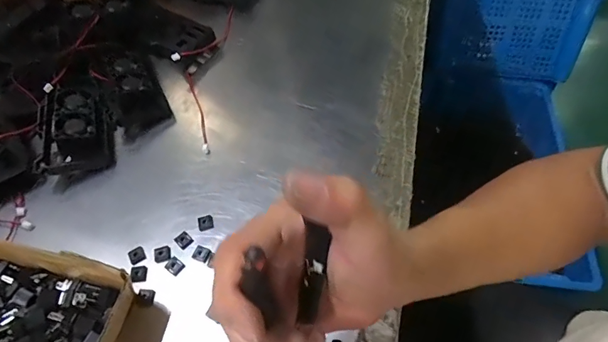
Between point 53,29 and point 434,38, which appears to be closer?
point 53,29

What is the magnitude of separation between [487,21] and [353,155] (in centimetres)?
90.7

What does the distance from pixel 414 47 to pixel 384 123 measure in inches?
5.34

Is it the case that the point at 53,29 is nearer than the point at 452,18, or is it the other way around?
the point at 53,29

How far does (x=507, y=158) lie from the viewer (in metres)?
1.296

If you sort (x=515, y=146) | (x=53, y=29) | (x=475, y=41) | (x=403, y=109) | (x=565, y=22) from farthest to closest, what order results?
1. (x=515, y=146)
2. (x=475, y=41)
3. (x=565, y=22)
4. (x=53, y=29)
5. (x=403, y=109)

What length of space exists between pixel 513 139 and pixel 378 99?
98.9cm

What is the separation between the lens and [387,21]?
21.38 inches

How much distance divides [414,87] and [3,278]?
43.8 centimetres

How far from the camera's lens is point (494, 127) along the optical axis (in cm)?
124.0

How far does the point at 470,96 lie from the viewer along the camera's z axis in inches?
46.10

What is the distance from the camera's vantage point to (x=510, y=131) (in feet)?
4.061

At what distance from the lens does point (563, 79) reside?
1.093 m

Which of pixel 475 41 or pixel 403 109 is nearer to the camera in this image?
pixel 403 109

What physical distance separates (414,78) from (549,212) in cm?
23.2

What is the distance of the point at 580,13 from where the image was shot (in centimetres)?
100.6

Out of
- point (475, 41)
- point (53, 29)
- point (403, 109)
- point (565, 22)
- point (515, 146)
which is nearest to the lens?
point (403, 109)

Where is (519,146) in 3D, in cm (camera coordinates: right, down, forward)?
(68.3, -7.9, 126.7)

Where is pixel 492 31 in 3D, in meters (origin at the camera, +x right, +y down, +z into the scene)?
(0.521, -0.384, 1.102)

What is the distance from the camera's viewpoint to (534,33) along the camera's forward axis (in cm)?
105.7

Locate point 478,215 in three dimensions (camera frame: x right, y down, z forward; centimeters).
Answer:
(12.2, 3.1, 27.7)

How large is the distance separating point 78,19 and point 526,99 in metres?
1.137

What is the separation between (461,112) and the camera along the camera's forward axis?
1.213m
